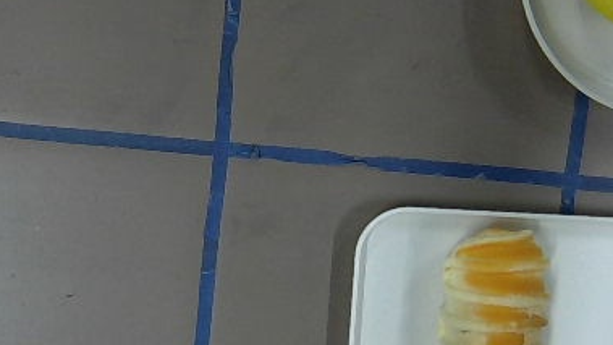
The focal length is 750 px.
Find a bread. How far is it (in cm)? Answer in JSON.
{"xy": [492, 339], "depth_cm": 47.4}
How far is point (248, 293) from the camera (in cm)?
51.3
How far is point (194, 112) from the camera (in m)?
0.50
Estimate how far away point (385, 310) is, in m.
0.51
